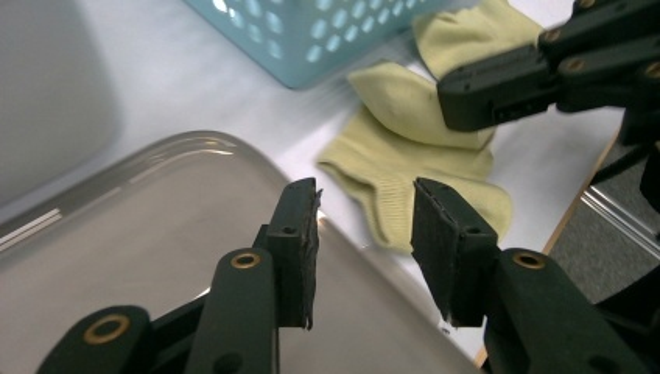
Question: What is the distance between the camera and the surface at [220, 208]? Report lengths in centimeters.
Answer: 14.9 cm

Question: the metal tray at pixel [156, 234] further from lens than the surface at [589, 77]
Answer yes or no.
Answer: yes

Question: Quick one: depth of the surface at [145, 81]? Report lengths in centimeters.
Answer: 17.6 cm

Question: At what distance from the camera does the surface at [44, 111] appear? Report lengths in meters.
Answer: 0.116 m

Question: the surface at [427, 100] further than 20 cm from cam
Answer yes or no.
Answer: no

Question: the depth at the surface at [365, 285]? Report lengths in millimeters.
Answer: 144 mm

